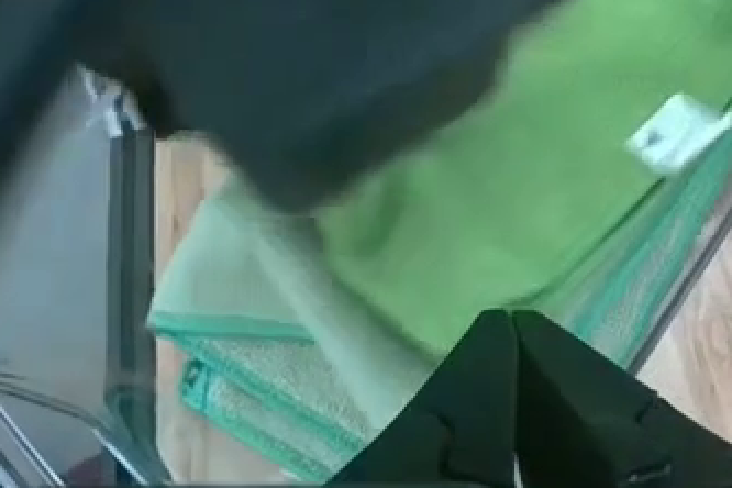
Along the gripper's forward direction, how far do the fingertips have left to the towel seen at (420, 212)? roughly 11.3 centimetres
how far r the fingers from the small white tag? roughly 14.9 centimetres
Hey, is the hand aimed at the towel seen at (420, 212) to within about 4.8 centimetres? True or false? true
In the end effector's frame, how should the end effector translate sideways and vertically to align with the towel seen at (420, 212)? left 1.6 centimetres, down 2.3 centimetres
